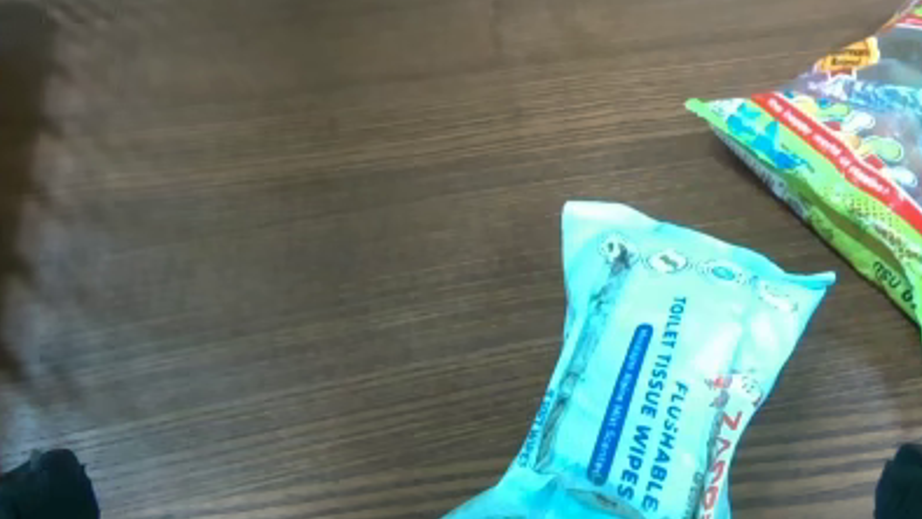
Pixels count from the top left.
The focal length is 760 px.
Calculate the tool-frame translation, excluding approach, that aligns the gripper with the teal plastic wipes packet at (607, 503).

0.027 metres to the right, then 0.061 metres down

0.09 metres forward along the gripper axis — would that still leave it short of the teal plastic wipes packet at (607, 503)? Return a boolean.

false

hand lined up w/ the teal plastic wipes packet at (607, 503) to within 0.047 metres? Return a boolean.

false

